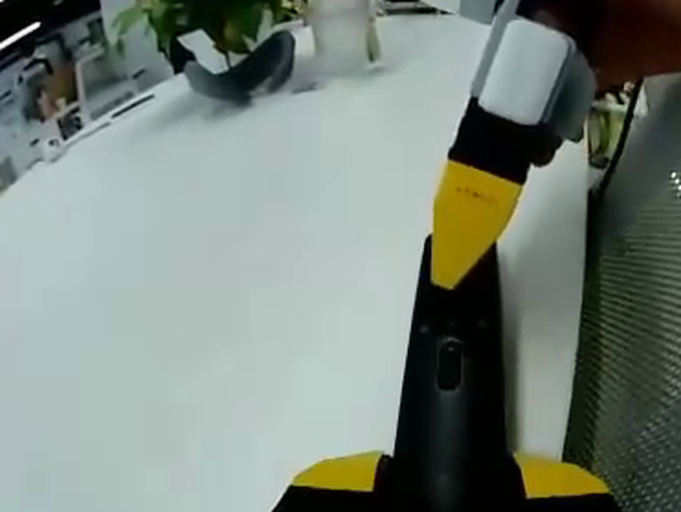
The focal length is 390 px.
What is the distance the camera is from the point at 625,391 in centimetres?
11.9

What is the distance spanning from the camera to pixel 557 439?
11.1 cm

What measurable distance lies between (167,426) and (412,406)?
11.6cm

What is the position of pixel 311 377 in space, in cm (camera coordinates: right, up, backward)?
(-1.4, -5.1, -16.3)

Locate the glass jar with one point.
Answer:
(342, 19)

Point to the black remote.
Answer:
[452,395]

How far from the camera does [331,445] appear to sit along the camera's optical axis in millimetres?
137

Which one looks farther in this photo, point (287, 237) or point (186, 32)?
point (186, 32)

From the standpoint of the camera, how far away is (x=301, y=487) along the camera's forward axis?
8.6 cm

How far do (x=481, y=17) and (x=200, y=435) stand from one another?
0.222 meters

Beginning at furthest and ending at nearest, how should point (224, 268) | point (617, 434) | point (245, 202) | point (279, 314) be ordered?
point (245, 202)
point (224, 268)
point (279, 314)
point (617, 434)

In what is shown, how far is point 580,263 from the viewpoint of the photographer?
171 millimetres

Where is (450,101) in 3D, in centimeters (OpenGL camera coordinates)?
(11.2, 16.9, -38.7)

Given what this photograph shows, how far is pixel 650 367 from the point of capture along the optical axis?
0.367 ft

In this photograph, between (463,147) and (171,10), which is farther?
(171,10)

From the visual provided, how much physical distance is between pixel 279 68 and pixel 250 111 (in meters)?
0.095

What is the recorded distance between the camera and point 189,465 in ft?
0.460

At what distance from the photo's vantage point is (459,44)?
0.652 m

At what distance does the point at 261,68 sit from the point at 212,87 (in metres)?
0.099
